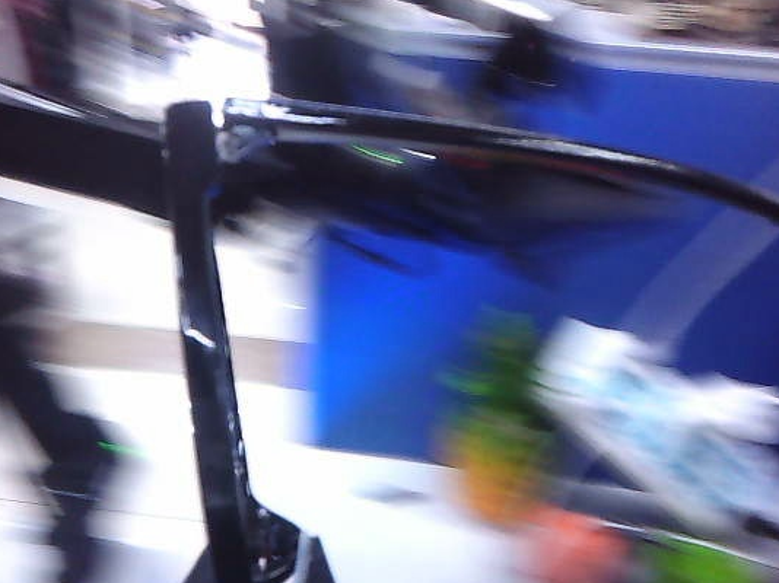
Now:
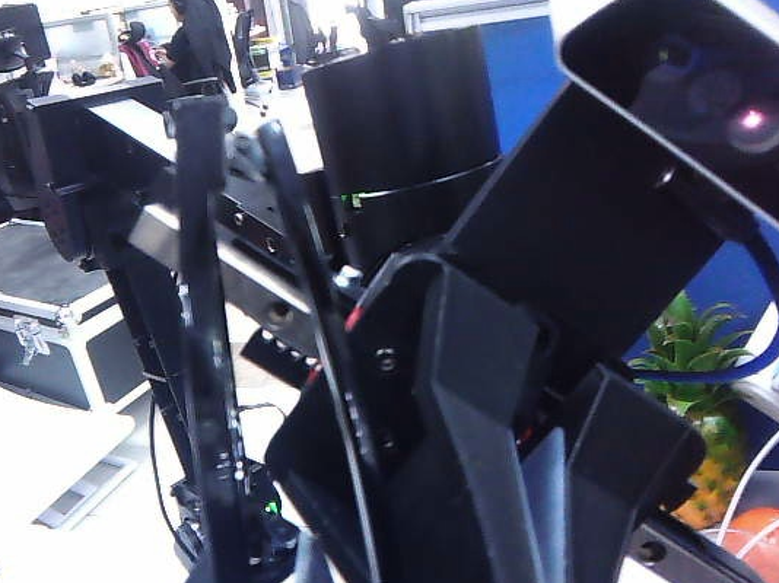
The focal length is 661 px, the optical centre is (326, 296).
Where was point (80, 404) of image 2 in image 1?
out of view
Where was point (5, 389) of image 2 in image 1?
out of view
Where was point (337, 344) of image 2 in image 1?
moved
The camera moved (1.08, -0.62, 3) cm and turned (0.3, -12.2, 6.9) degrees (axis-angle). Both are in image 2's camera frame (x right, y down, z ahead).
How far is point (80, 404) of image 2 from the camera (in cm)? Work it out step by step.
Same point in image 1: out of view, so can't triangulate
Depth ≈ 246.3 cm
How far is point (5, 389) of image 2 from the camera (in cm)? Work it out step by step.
Same point in image 1: out of view, so can't triangulate
Depth ≈ 275.2 cm
